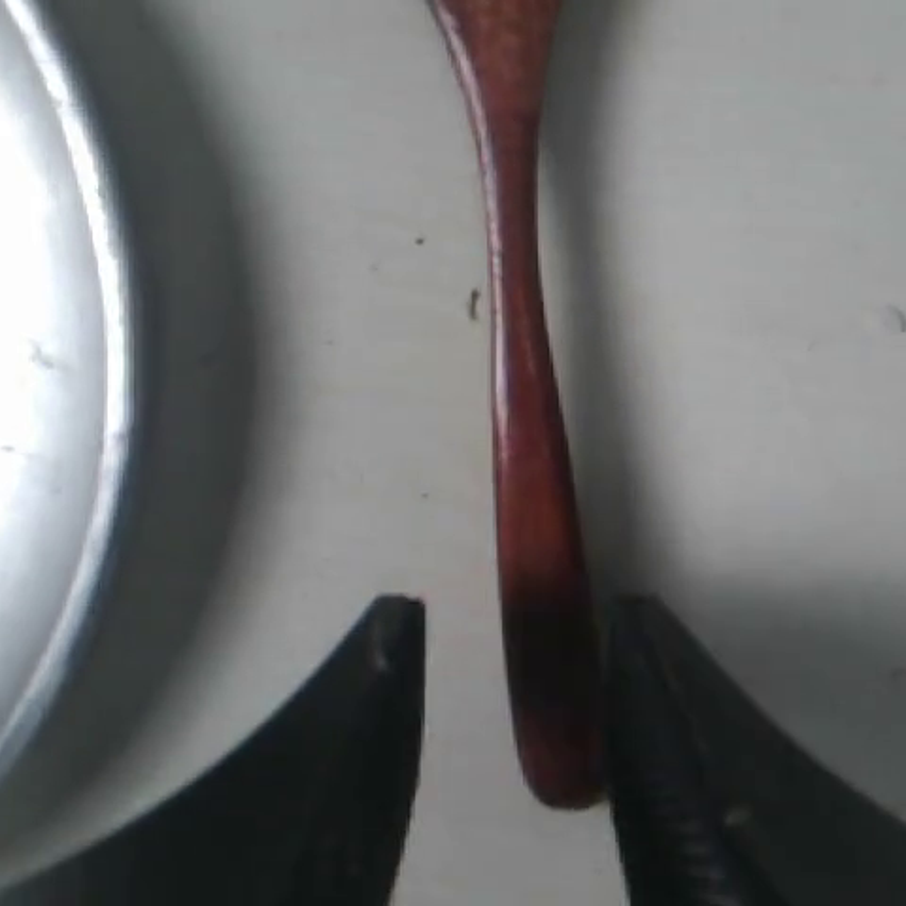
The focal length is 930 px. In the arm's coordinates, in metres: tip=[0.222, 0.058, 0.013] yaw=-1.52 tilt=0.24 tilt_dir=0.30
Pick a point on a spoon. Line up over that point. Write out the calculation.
Spoon: at (497, 38)
Going straight down, the gripper lands at: (525, 624)
Error right in the image ≈ -0.006 m
Error up in the image ≈ 0.082 m
Image right, in the arm's axes = (cos(yaw), sin(yaw)) = (cos(-1.52), sin(-1.52)) = (0.051, -0.999)
Image up, in the arm's axes = (-sin(yaw), cos(yaw)) = (0.999, 0.051)
Move = error right × image right + error up × image up = -0.006 × (0.051, -0.999) + 0.082 × (0.999, 0.051) = (0.082, 0.010) m
Target = tip + move = (0.222, 0.058) + (0.082, 0.010) = (0.304, 0.068) m
Distance to move = √(0.082² + 0.010²) = 0.083 m
Lined up before moving (within 0.02 m)? 0.083 ≥ 0.02, so no
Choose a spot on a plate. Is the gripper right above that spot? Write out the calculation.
Plate: at (27, 293)
Going straight down, the gripper lands at: (525, 624)
Error right in the image ≈ -0.078 m
Error up in the image ≈ 0.046 m
Image right, in the arm's axes = (cos(yaw), sin(yaw)) = (cos(-1.52), sin(-1.52)) = (0.051, -0.999)
Image up, in the arm's axes = (-sin(yaw), cos(yaw)) = (0.999, 0.051)
Move = error right × image right + error up × image up = -0.078 × (0.051, -0.999) + 0.046 × (0.999, 0.051) = (0.042, 0.080) m
Target = tip + move = (0.222, 0.058) + (0.042, 0.080) = (0.264, 0.138) m
Distance to move = √(0.042² + 0.080²) = 0.090 m
Lined up (within 0.02 m)? 0.090 ≥ 0.02, so no
